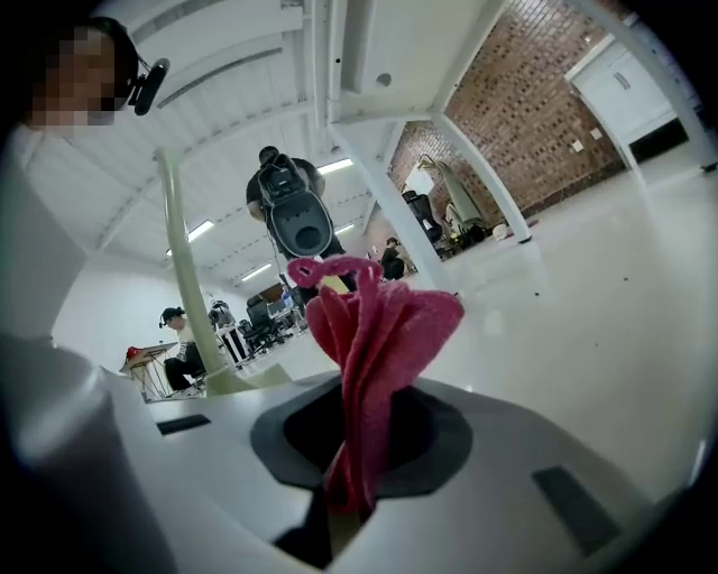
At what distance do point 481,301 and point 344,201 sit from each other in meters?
5.434

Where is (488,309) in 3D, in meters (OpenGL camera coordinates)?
(0.223, -0.040, -0.258)

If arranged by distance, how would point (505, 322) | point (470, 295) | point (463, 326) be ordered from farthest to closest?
point (470, 295) → point (463, 326) → point (505, 322)

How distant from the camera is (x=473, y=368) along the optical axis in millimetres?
157

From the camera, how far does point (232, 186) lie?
2.416 metres

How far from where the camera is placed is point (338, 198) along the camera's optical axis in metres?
4.664

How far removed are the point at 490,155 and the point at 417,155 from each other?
1421mm

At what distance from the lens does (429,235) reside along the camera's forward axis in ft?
7.320

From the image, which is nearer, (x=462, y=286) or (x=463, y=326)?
(x=463, y=326)

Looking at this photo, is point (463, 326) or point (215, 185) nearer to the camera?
point (463, 326)

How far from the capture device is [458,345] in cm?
21.8

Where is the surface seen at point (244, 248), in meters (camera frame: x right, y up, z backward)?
(-3.495, 1.164, -4.372)

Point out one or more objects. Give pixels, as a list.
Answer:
- handle (183, 281)
- cloth (377, 336)

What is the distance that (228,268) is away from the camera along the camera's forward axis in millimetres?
4761

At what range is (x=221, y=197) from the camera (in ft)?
8.081

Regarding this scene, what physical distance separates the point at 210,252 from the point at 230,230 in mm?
1001

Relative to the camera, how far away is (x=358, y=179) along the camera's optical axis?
4.188 metres

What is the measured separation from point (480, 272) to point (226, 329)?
4058 millimetres
